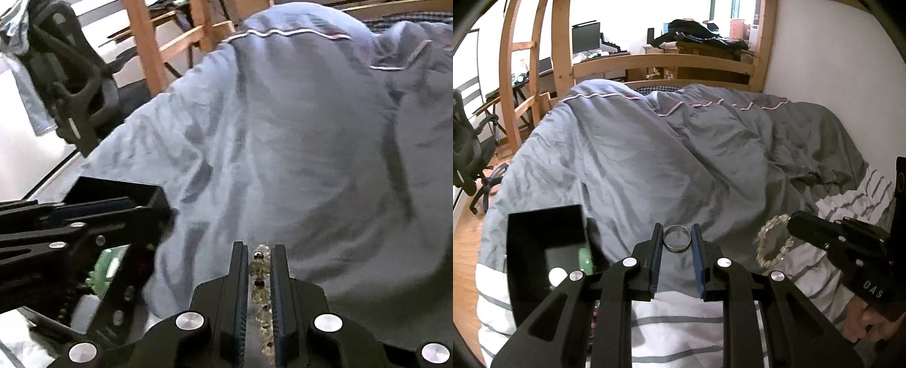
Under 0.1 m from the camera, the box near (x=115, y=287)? no
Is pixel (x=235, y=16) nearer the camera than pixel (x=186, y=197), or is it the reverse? Pixel (x=186, y=197) is in front.
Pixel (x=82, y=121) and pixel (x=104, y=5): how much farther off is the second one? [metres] It's 0.901 m deeper.
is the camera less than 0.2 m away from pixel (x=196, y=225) no
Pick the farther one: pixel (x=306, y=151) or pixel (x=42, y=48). Pixel (x=42, y=48) is the farther one.
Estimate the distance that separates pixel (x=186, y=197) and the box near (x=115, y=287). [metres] About 0.140 m, straight-line.
